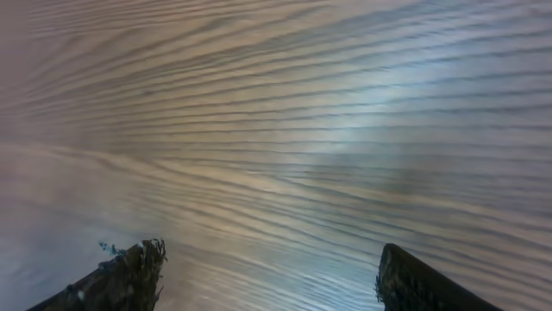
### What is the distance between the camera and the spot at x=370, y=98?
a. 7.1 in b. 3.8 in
a. 7.1 in

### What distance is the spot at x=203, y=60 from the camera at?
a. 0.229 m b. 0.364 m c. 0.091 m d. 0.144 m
a. 0.229 m

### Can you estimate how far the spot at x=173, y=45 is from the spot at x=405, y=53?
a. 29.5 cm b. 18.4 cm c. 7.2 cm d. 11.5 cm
b. 18.4 cm

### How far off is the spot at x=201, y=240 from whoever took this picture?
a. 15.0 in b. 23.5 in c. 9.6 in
c. 9.6 in

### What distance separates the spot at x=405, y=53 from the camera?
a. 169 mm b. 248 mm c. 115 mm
a. 169 mm

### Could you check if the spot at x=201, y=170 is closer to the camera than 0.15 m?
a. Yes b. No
b. No

